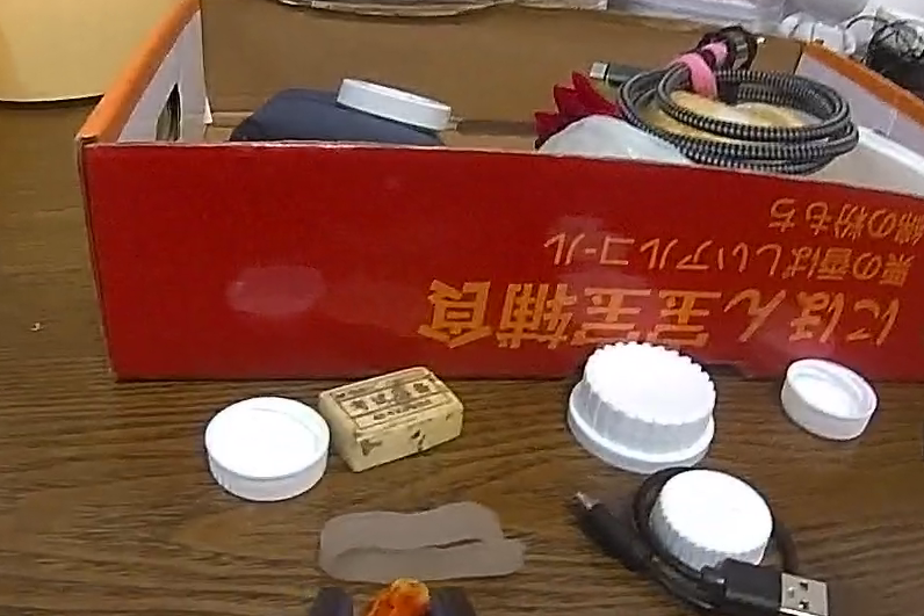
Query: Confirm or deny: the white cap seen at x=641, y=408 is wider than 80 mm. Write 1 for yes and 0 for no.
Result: 0
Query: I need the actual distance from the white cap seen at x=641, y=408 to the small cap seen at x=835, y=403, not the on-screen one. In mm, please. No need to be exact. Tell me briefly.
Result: Around 74 mm.
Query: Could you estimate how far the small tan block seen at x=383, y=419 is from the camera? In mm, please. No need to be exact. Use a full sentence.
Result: The camera is 213 mm from the small tan block seen at x=383, y=419.
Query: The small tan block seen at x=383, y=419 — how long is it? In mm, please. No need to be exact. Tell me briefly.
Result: Around 33 mm, longest side.
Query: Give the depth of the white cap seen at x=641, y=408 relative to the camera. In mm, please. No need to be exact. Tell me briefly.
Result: Roughly 217 mm from the viewpoint.
